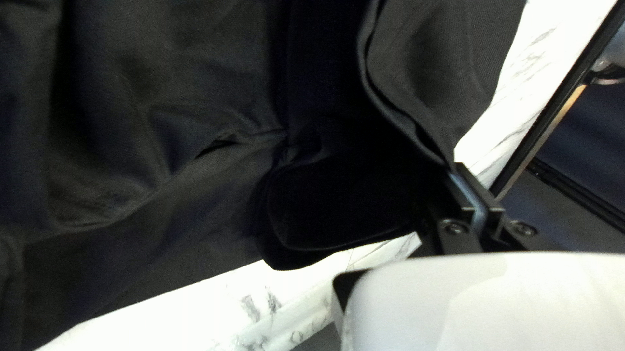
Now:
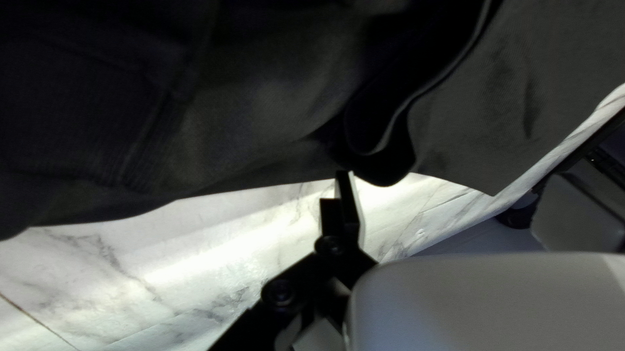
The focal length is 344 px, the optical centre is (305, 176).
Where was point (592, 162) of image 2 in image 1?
[537, 175]
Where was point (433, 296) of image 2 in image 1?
on the gripper
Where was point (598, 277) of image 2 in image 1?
on the gripper
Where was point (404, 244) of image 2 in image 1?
hidden
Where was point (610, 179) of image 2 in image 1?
[556, 189]
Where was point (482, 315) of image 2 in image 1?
on the gripper
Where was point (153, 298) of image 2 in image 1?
out of view
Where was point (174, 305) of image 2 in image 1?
out of view
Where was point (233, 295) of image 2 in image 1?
out of view
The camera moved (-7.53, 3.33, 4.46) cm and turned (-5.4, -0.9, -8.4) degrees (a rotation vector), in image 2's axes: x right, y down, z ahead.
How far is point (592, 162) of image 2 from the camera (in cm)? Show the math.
In image 1: (537, 175)
Lens distortion: small
With the camera's turn undone = (537, 175) rotated by (5.4, 0.9, 8.4) degrees = (545, 177)
Disparity in x = 545 − 592 = -47 px
Pixels from centre = 545 − 305 = 240 px
Depth = (focal length × move right − pixels from centre × move ahead) ÷ disparity = (344 × (-7.53) − 240 × 4.46) ÷ (-47) = (-2590.32 − 1070.4) ÷ (-47) = -3660.72 ÷ (-47) = 77.9 cm
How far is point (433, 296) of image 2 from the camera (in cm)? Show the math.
In image 1: it moves with the camera, so can't triangulate
Depth by eye ≈ 6.8 cm
